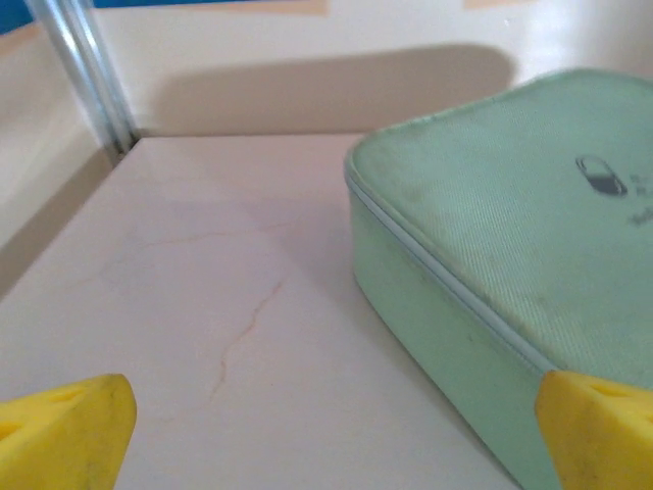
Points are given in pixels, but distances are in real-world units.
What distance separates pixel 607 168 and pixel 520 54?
0.817 ft

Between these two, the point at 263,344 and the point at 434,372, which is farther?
the point at 263,344

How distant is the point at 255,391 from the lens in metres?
0.230

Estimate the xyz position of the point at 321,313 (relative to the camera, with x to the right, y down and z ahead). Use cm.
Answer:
(-0.4, 4.8, 26.9)

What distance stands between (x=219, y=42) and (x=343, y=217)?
0.254 meters

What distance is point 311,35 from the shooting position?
0.423 meters

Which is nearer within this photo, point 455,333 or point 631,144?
point 455,333

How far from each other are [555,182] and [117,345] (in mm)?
284

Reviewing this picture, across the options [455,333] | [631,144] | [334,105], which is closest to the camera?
[455,333]

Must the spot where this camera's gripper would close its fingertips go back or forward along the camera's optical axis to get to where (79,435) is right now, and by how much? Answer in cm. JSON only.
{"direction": "back", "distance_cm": 1.8}

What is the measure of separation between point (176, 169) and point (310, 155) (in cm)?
14.1

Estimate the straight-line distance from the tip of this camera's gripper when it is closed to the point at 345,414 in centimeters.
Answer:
13.7

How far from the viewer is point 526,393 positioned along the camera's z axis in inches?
6.02

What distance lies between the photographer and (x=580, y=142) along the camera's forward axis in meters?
0.248

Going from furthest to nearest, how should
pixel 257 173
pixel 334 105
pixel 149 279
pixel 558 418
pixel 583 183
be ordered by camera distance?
pixel 334 105 > pixel 257 173 > pixel 149 279 > pixel 583 183 > pixel 558 418

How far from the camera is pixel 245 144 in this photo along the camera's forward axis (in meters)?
0.449

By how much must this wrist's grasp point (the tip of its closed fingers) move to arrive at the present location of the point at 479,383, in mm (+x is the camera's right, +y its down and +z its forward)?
(67, 29, 88)

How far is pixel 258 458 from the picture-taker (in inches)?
7.99

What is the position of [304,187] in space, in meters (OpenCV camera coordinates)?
(-0.022, -0.052, 0.380)

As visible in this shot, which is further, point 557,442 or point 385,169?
point 385,169

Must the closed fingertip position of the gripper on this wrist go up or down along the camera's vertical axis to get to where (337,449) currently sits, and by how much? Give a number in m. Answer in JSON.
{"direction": "down", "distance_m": 0.071}

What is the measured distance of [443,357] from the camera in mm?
203

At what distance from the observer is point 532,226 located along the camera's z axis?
0.628 feet

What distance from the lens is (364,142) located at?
0.810 ft

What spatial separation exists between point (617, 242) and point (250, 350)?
20.5 centimetres

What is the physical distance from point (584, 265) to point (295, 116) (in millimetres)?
384

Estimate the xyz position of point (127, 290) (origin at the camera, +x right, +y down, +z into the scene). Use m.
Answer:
(-0.149, 0.035, 0.296)
